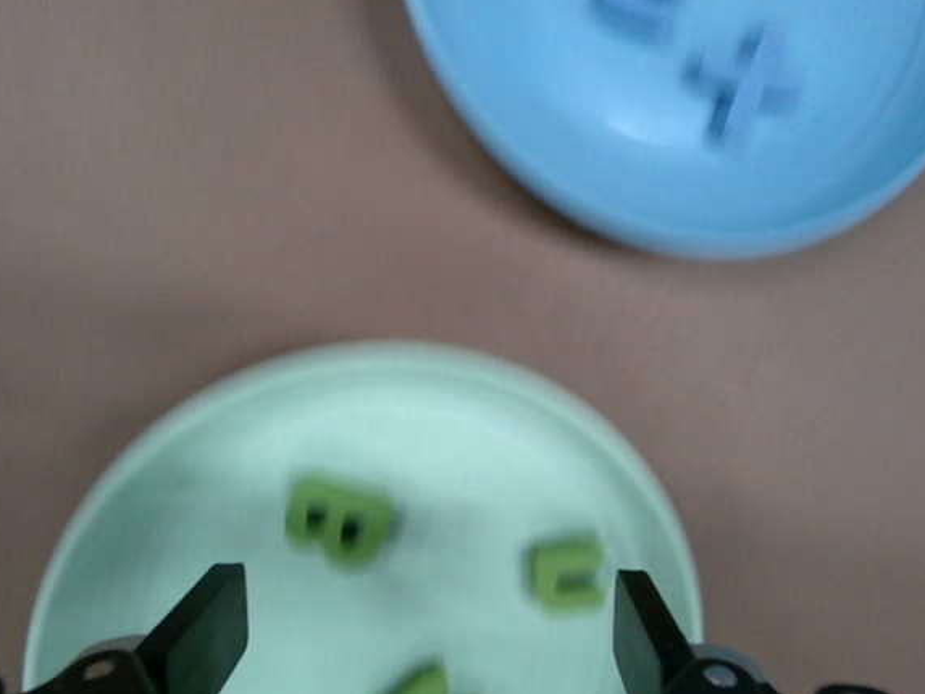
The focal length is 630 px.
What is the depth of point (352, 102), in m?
0.184
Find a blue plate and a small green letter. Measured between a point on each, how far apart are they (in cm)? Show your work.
Blue plate: pixel (698, 112), depth: about 20.4 cm
Small green letter: pixel (334, 515), depth: about 19.2 cm
Gap across the image: about 17.4 cm
Depth gap = 20.4 - 19.2 = 1.2 cm
Straight-line distance = sqrt(gap across the image^2 + depth gap^2) = sqrt(17.4^2 + 1.2^2) = 17.4 cm
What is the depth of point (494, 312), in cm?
20.0
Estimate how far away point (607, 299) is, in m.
0.203
